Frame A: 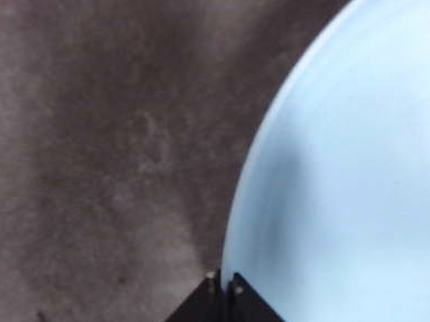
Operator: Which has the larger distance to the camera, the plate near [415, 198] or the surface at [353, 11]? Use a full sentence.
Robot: Between the plate near [415, 198] and the surface at [353, 11], the greater distance from the camera belongs to the plate near [415, 198].
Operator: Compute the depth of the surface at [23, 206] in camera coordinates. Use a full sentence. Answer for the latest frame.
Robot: The camera is separated from the surface at [23, 206] by 0.182 m.
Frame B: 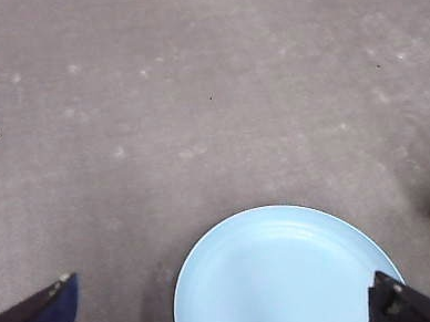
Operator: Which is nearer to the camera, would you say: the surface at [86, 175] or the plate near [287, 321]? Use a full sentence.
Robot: Of the surface at [86, 175] and the plate near [287, 321], nearest the camera position is the plate near [287, 321].
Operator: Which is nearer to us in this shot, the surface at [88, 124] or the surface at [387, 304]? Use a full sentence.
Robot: Looking at the surface at [88, 124] and the surface at [387, 304], what sits nearer the lens is the surface at [387, 304].
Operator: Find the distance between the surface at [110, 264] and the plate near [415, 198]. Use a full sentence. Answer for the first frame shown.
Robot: The Euclidean distance from the surface at [110, 264] to the plate near [415, 198] measures 0.110 m.
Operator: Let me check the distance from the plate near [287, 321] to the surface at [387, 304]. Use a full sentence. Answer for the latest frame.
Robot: Measured point to point, the plate near [287, 321] and the surface at [387, 304] are 0.326 m apart.
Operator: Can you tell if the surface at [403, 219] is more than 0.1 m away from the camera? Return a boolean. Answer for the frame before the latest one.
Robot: True
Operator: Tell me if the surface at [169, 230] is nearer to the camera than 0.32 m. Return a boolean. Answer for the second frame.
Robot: False
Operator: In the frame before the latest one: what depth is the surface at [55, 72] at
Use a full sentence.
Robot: The camera sees the surface at [55, 72] at a depth of 0.189 m.
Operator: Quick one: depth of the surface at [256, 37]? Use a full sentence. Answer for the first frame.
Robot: Measured from the camera, the surface at [256, 37] is 0.195 m away.
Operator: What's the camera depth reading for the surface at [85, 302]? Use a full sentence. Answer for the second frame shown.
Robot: The estimated depth of the surface at [85, 302] from the camera is 0.431 m.
